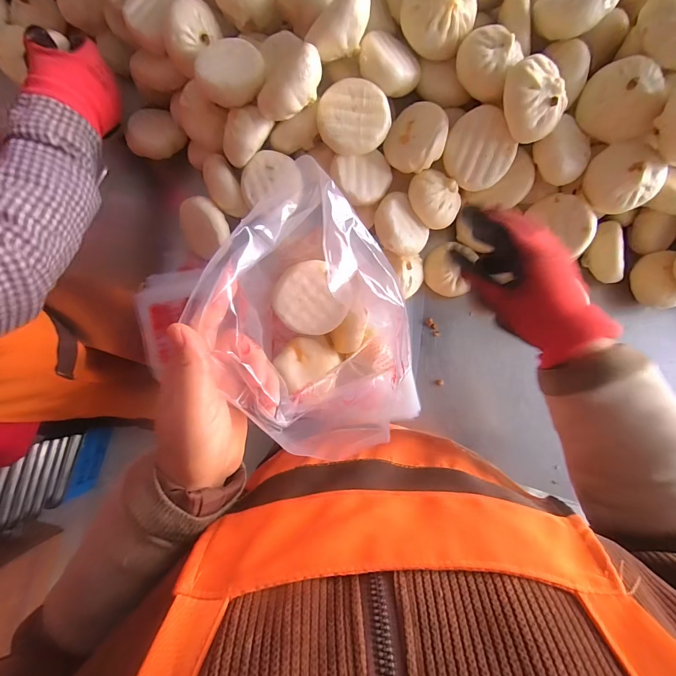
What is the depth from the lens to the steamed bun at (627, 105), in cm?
36.3
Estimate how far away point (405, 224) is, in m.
0.402
